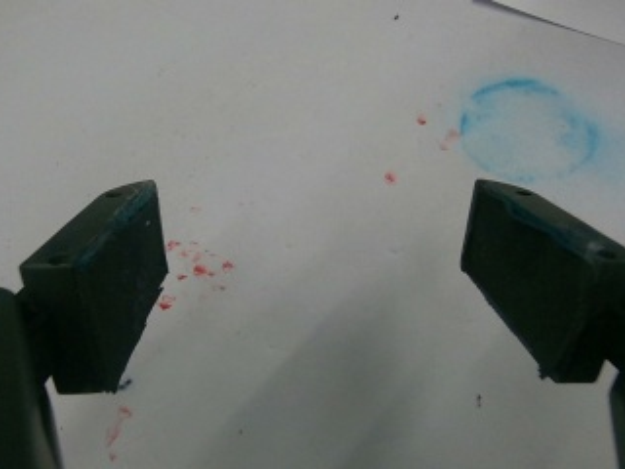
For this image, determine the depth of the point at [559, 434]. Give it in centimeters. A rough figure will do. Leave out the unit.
11

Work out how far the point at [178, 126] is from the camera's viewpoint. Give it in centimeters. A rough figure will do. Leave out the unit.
19

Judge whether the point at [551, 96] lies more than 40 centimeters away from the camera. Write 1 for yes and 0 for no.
0

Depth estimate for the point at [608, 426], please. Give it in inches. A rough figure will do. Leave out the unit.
4

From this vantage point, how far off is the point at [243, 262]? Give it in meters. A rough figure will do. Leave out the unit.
0.15

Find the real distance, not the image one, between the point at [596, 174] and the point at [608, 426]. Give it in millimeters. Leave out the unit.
80

